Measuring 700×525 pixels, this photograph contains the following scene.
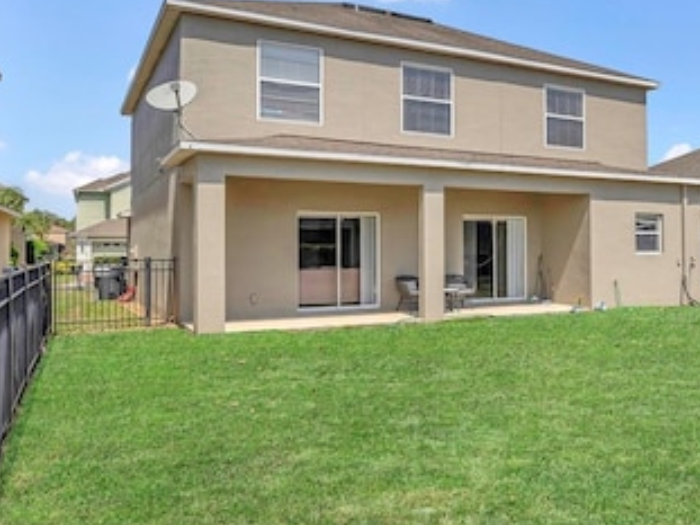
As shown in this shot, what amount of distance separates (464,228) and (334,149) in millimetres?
4423

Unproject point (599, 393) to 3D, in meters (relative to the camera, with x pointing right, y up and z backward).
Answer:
(2.67, -1.39, -6.72)

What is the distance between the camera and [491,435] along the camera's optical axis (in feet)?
17.9

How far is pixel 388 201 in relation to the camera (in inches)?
572

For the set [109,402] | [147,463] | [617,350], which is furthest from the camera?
[617,350]

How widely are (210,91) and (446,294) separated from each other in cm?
625

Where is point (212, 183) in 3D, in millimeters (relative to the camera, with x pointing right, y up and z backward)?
(-2250, 1367, -11673)

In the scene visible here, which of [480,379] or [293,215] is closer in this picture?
[480,379]

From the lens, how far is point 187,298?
12980 mm

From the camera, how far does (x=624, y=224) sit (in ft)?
48.6

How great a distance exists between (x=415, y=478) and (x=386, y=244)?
1017cm

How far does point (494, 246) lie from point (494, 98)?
3618 millimetres

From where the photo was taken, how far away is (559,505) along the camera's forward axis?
3.97m

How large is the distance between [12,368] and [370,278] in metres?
8.71

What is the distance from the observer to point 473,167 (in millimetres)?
12966

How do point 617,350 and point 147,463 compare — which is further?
point 617,350

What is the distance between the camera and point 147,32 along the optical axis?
1519cm

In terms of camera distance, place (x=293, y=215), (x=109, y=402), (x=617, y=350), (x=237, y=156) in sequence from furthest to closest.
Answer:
(x=293, y=215) > (x=237, y=156) > (x=617, y=350) > (x=109, y=402)

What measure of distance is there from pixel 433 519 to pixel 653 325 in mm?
9035

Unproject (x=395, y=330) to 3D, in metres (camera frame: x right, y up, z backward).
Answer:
(0.86, -1.18, -11.75)

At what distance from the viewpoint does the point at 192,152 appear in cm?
1157

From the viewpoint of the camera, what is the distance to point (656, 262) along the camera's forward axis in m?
15.2

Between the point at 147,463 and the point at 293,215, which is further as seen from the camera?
the point at 293,215
